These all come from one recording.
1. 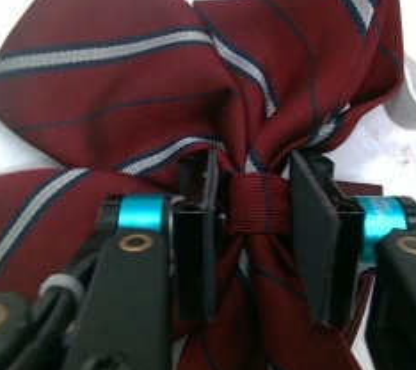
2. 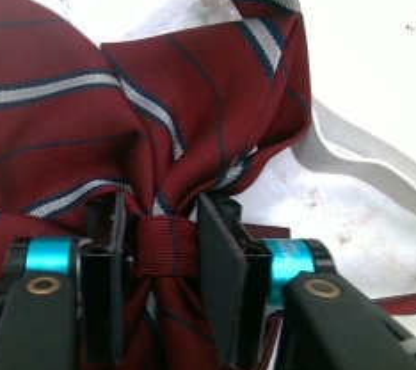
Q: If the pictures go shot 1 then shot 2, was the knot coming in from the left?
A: No
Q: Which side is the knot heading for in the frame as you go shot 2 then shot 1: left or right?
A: Right
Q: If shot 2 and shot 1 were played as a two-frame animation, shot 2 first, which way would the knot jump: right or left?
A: Right
